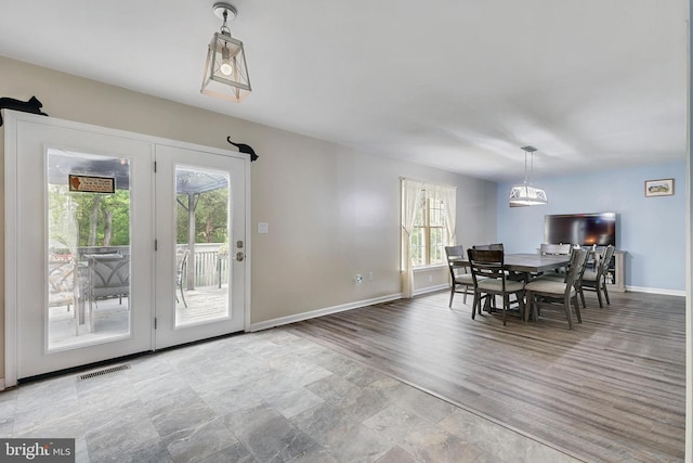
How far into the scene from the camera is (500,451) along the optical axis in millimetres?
1706

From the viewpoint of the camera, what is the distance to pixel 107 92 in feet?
9.34

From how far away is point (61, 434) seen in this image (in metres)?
1.87

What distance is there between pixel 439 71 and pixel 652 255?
250 inches

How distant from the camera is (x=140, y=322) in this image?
118 inches

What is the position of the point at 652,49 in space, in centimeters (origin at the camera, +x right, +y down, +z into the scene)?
(214, -127, 223)

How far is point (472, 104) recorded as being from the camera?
325cm

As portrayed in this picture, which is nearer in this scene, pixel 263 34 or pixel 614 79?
pixel 263 34

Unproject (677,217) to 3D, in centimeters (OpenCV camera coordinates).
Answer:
(603, -26, 580)

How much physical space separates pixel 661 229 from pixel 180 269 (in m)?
8.06

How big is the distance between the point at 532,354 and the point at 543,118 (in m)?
2.54

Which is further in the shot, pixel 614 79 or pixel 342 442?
pixel 614 79

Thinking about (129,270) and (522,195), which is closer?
(129,270)

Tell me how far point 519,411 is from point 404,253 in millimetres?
3691

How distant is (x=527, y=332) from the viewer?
12.2ft

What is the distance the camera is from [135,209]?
2965 mm

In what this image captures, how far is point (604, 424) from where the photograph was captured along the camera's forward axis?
6.37 feet

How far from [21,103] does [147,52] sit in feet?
3.62

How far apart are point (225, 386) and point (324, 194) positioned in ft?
9.02

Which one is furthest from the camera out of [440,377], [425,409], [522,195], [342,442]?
[522,195]

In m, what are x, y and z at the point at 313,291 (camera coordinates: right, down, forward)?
(-0.46, 0.82, 4.40)

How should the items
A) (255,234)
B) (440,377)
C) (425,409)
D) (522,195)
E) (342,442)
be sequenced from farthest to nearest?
(522,195)
(255,234)
(440,377)
(425,409)
(342,442)

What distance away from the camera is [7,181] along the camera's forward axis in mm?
2408
